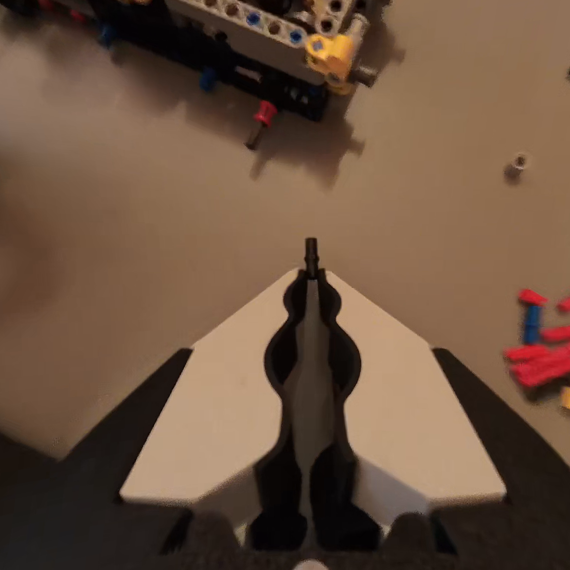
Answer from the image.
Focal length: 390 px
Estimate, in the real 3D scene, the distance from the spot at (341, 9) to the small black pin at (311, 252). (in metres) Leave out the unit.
0.083
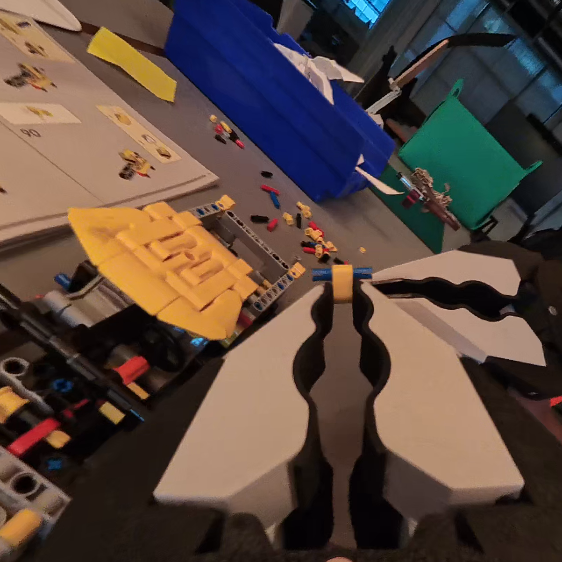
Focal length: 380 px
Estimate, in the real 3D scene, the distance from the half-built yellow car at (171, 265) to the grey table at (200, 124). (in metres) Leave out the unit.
0.337
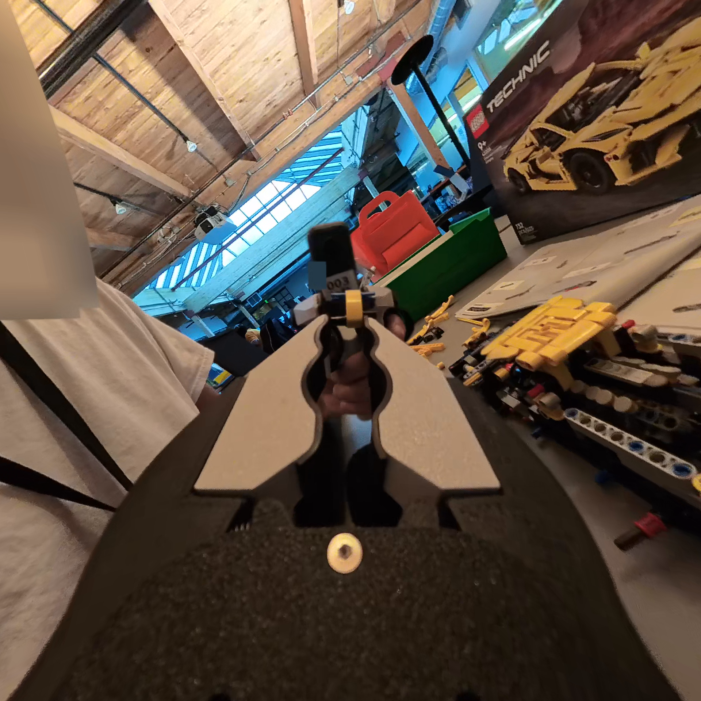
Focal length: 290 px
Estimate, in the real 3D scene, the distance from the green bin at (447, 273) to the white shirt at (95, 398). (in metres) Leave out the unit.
0.570
